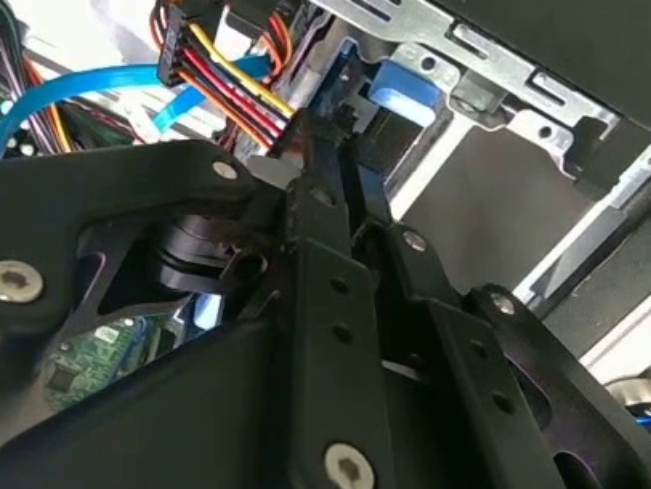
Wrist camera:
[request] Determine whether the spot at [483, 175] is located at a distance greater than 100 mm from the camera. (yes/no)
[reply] yes
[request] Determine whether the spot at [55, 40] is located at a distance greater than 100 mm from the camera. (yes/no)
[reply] yes
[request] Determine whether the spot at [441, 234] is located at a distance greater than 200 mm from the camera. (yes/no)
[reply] yes
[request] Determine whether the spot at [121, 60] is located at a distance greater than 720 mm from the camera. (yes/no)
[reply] no
